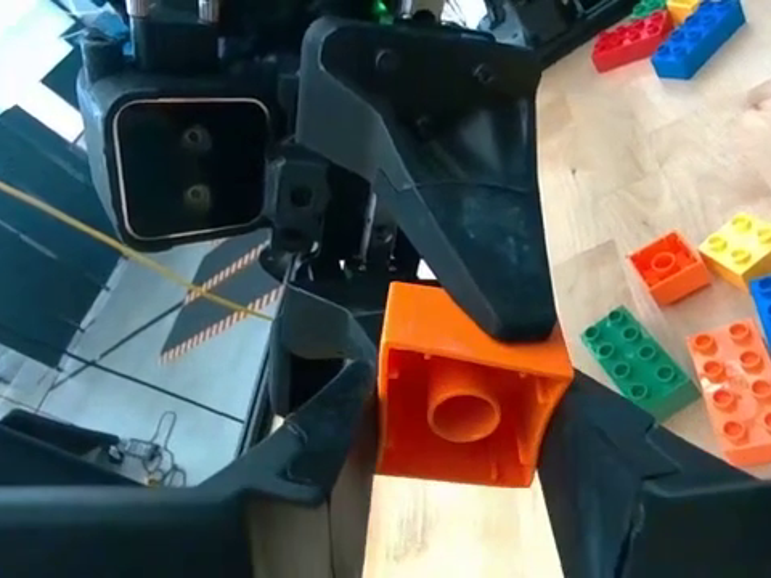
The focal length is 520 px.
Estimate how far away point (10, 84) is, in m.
4.464
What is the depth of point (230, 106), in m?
0.148
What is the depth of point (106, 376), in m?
3.872
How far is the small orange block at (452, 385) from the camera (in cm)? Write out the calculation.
True span ≈ 3.0 cm
Opposite edges: (380, 377), (562, 397)
Span in the image = √((562 − 380)² + (397 − 377)²) = 183 px
Distance from the camera = focal length × true span / span in the image = 520 × 3.0 / 183 = 8.5 cm
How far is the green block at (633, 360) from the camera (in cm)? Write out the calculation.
True span ≈ 6.4 cm
Opposite edges: (600, 322), (677, 410)
Span in the image = √((677 − 600)² + (410 − 322)²) = 117 px
Distance from the camera = focal length × true span / span in the image = 520 × 6.4 / 117 = 28.4 cm
